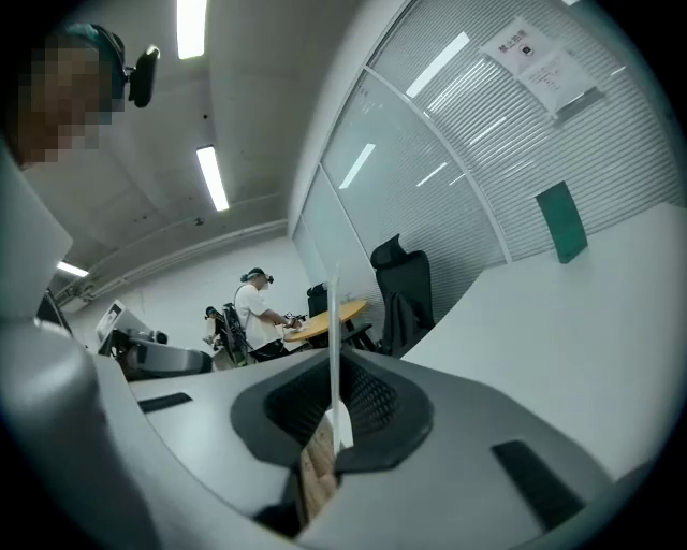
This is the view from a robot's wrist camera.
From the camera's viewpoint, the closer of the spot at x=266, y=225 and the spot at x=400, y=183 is the spot at x=400, y=183.
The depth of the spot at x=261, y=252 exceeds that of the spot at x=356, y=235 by 1.94 metres.
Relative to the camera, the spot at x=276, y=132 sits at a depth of 2.18 metres.
